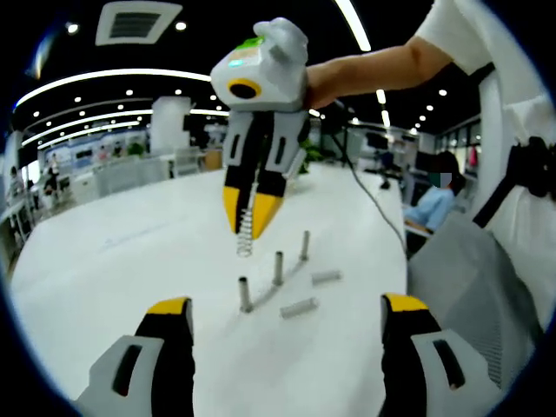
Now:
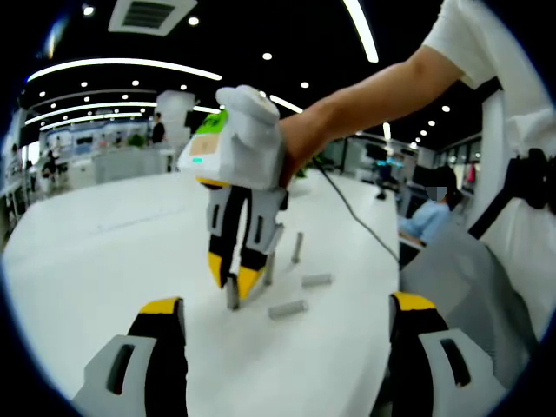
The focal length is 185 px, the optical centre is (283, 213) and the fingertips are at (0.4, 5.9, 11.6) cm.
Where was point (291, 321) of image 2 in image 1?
[302, 319]
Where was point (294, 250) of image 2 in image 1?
[302, 249]
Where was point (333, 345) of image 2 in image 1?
[344, 340]
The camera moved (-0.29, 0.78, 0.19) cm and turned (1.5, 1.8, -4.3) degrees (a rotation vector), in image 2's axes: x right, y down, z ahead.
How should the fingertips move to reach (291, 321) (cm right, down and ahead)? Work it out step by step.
In image 1: (302, 319)
Lens distortion: too large to triangulate
Depth ≈ 20.9 cm
Right of the camera ≈ 1.0 cm
Down from the camera ≈ 13.9 cm
Offset = (right, down, depth) - fingertips = (1.0, 13.9, 20.9) - (0.4, 5.9, 11.6) = (0.6, 8.0, 9.3) cm
Between the fingers? no
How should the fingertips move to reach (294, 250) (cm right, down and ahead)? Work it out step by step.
In image 1: (302, 249)
Lens distortion: small
Corrected for the turn = (302, 249) rotated by (-1.5, -1.8, 4.3) degrees = (293, 255)
Disparity in y = 255 - 250 = 5 px, too small to triangulate
Depth ≈ 33.8 cm
Right of the camera ≈ 2.1 cm
Down from the camera ≈ 7.0 cm
Offset = (right, down, depth) - fingertips = (2.1, 7.0, 33.8) - (0.4, 5.9, 11.6) = (1.7, 1.1, 22.2) cm
Between the fingers? no
